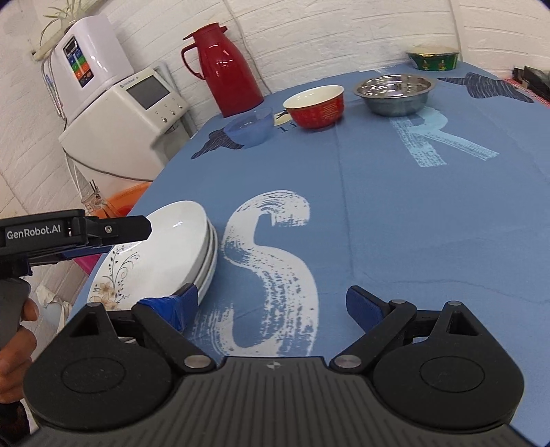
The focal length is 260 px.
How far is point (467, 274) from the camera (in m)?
0.15
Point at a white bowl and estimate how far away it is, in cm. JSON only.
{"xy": [312, 97], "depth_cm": 43.9}
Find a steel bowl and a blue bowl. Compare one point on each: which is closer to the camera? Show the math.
Steel bowl: at (381, 100), depth ≈ 32.9 cm
Blue bowl: at (249, 129), depth ≈ 43.0 cm
Compare the depths: 32.9 < 43.0
Closer: steel bowl
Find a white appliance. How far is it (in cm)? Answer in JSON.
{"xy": [130, 131], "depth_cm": 65.6}
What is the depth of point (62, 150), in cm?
76.9
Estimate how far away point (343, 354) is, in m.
0.06
